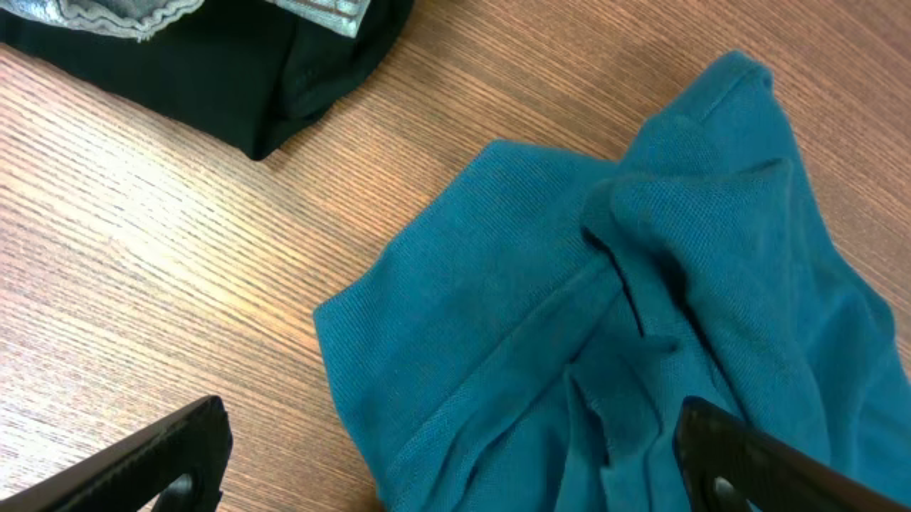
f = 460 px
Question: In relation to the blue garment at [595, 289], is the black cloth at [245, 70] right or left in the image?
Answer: Left

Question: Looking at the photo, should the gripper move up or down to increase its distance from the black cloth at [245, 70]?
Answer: Down

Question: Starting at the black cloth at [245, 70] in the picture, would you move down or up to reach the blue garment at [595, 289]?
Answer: Down

